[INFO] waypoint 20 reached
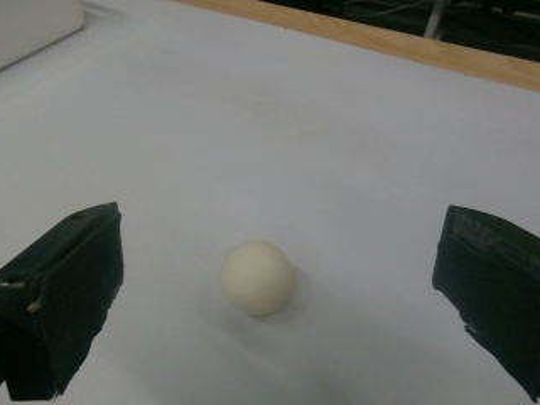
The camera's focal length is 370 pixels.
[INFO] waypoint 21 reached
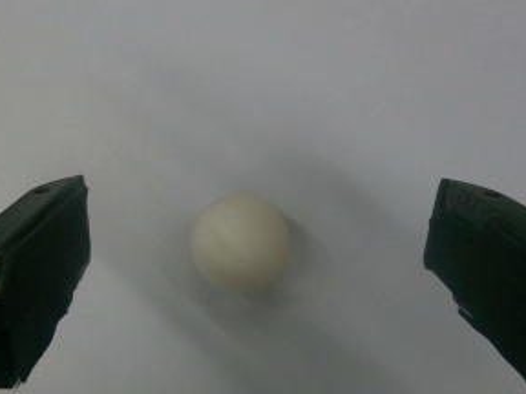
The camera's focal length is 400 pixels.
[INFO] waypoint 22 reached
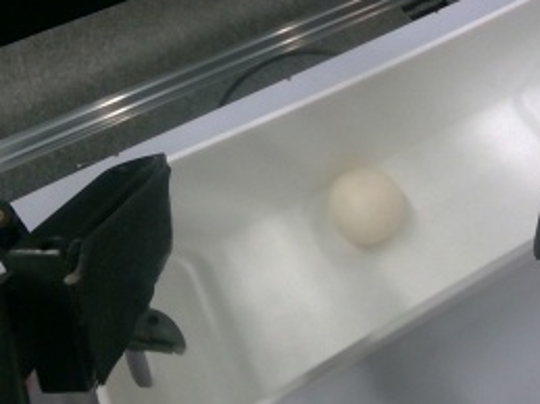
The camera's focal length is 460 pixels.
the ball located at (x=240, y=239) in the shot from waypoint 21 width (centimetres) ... 3.9
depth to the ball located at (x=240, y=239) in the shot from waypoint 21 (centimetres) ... 14.9
